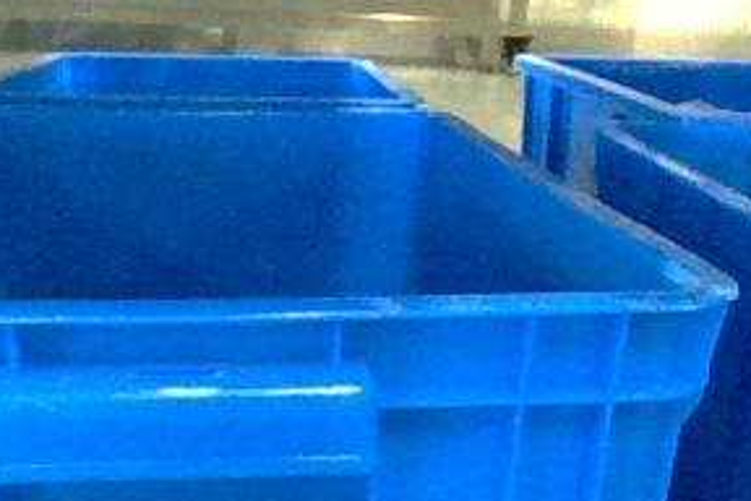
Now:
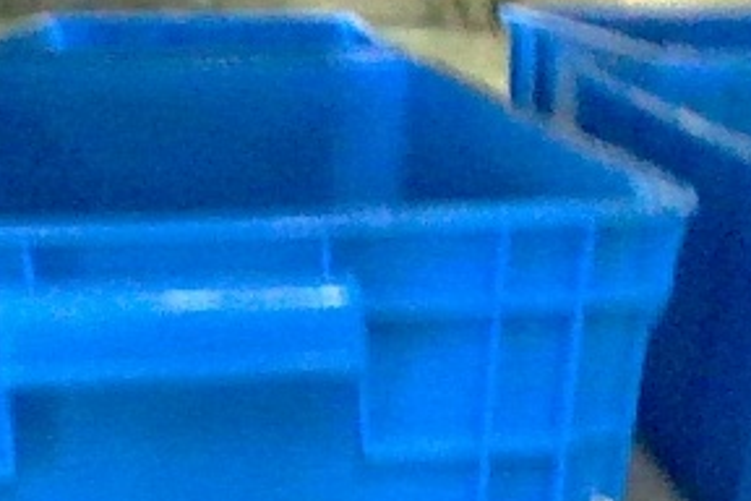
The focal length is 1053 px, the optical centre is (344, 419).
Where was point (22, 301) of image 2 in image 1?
[4, 387]
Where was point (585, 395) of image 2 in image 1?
[612, 494]
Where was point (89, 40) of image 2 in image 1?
[98, 82]
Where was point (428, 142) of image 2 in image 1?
[442, 198]
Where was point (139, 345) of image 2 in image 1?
[131, 439]
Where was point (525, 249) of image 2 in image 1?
[552, 340]
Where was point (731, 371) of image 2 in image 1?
out of view
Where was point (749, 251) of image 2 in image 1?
out of view
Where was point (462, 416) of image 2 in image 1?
out of view
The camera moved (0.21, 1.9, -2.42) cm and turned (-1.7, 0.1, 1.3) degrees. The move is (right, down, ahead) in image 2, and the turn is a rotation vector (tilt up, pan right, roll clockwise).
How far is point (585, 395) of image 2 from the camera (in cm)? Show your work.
Same point in image 1: (612, 494)
Lens distortion: small
With the camera's turn undone = (612, 494) rotated by (1.7, -0.1, -1.3) degrees = (611, 457)
Parallax in y = 457 - 395 = 62 px
Pixels from centre = 457 - 419 = 38 px
Depth = (focal length × move down - pixels from centre × move ahead) / parallax = (1053 × 1.9 - 38 × (-2.42)) / 62 = (2000.7 - (-91.96)) / 62 = 2092.66 / 62 = 33.8 cm
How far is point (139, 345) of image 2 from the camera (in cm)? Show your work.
Same point in image 1: (131, 439)
Lens distortion: small
With the camera's turn undone = (131, 439) rotated by (1.7, -0.1, -1.3) degrees = (129, 413)
Parallax in y = 413 - 345 = 68 px
Pixels from centre = 413 - 419 = -6 px
Depth = (focal length × move down - pixels from centre × move ahead) / parallax = (1053 × 1.9 - (-6) × (-2.42)) / 68 = (2000.7 - 14.52) / 68 = 1986.18 / 68 = 29.2 cm
